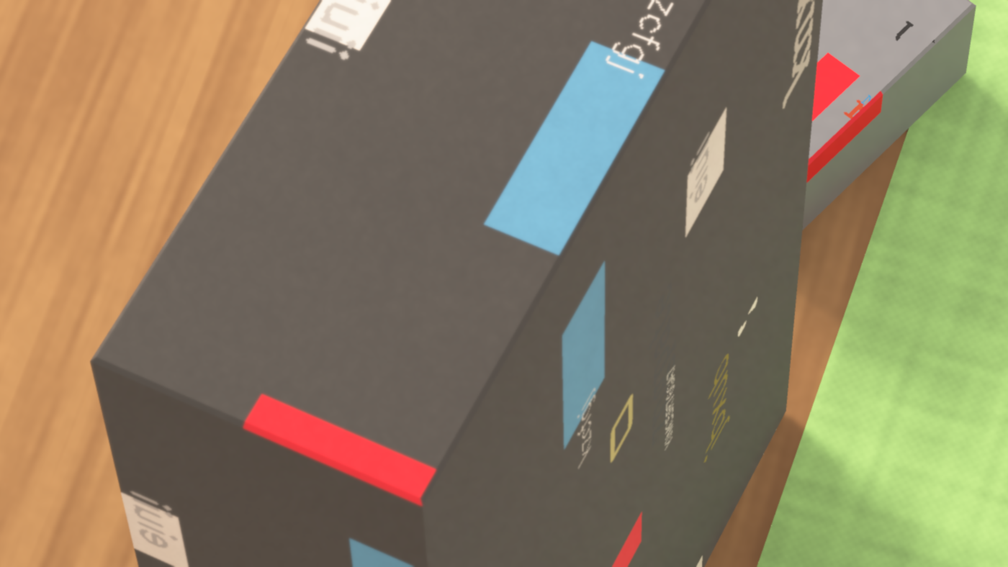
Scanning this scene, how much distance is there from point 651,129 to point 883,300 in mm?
254

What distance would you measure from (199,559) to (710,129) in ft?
0.392

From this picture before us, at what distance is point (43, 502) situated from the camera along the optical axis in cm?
84.4

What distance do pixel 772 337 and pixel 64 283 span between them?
7.01 inches

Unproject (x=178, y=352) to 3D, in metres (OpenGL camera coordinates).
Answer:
(-0.052, -0.011, -0.593)

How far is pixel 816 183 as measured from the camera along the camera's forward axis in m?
0.864

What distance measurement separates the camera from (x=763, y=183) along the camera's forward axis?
0.727m

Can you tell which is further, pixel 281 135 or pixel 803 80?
pixel 803 80

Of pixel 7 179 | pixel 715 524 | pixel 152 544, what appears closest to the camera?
pixel 152 544

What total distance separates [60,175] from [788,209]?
209mm

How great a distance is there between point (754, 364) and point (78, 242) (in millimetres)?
179

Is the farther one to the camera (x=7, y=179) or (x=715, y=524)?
(x=7, y=179)

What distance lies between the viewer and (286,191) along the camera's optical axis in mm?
608

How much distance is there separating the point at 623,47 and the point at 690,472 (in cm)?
17.1

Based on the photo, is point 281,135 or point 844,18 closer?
point 281,135

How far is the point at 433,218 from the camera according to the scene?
605 mm

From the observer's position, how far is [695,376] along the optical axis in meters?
0.739

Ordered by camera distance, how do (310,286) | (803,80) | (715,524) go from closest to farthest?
(310,286) < (803,80) < (715,524)

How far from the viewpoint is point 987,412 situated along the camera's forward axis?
0.851 meters

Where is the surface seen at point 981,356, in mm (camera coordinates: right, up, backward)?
(110, -17, -859)

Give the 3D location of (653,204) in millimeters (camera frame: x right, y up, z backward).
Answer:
(26, 14, -646)

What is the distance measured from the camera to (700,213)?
0.685 metres

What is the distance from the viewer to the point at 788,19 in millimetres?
690
